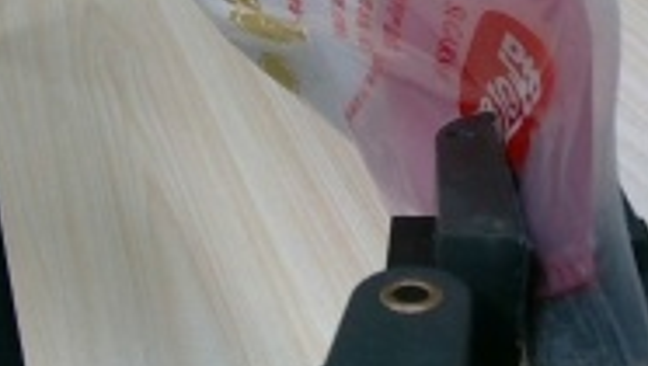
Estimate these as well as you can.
i need the depth for point <562, 252> -> Roughly 7.8 centimeters
Which is the closer of the two, point <378, 318> or point <8, 85>? -> Point <378, 318>
please estimate depth for point <221, 217> -> Roughly 34.6 centimeters
Distance between point <562, 252> and point <40, 74> please -> Roughly 40.5 centimeters
How far is point <639, 353> from where the picture was taken? -> Roughly 6.7 centimeters
Of point <583, 109> and point <40, 74>, which has the smaller depth? -> Point <583, 109>
Distance, point <378, 318> to point <221, 217>? -> Roughly 28.0 centimeters
